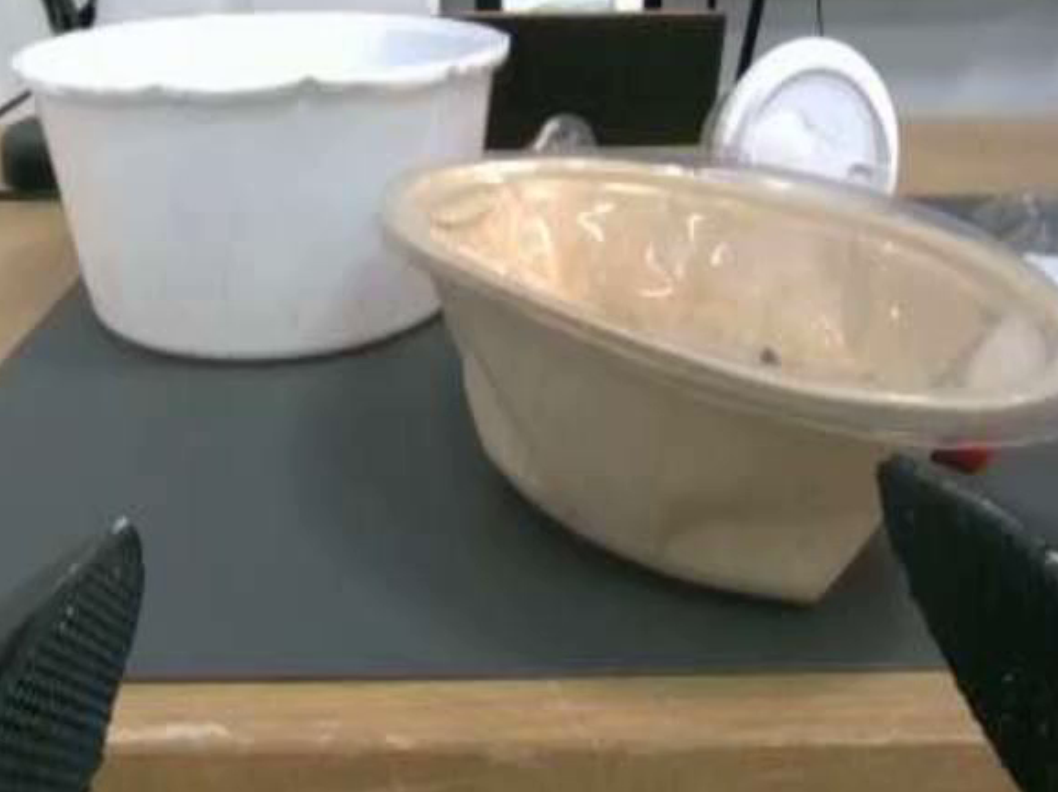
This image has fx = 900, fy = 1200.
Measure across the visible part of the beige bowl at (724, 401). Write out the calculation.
Physical size ≈ 13.4 cm
Edge pixels: (693, 578), (764, 175)
Size in the image = sqrt((764 - 693)^2 + (578 - 175)^2) = 409 px
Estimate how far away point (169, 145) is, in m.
0.341
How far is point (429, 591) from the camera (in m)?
0.261
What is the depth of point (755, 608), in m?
0.251
